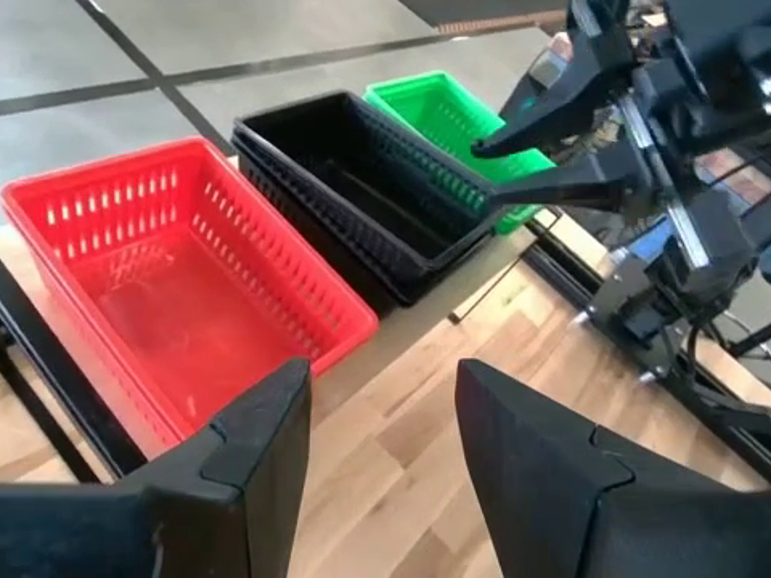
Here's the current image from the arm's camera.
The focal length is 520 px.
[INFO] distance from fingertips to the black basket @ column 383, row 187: 32.7 centimetres
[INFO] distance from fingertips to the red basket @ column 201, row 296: 22.3 centimetres
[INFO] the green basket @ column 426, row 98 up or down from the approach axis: up
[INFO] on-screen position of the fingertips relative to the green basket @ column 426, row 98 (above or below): below
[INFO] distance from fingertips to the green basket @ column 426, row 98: 41.9 centimetres
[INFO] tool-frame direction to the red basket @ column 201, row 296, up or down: down
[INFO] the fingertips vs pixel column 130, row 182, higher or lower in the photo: lower
